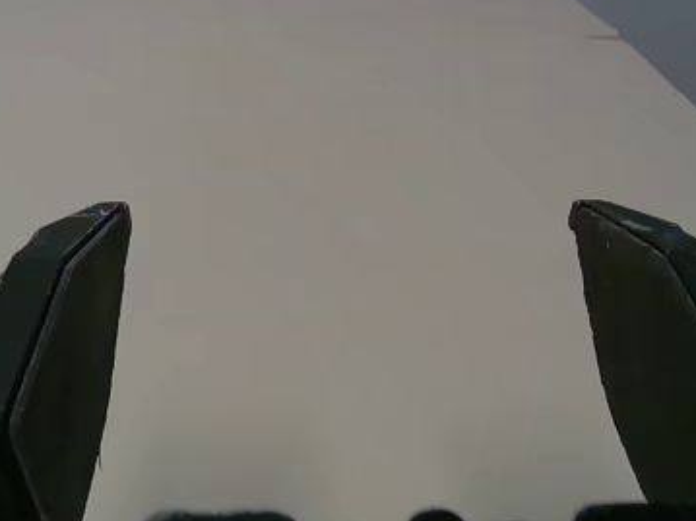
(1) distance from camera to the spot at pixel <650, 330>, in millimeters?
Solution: 101
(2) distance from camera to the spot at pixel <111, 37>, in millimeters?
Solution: 362
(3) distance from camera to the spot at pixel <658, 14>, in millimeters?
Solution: 1115
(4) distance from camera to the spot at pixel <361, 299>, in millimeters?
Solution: 246
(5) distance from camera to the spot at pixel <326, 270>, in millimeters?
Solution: 254
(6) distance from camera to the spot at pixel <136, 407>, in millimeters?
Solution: 199
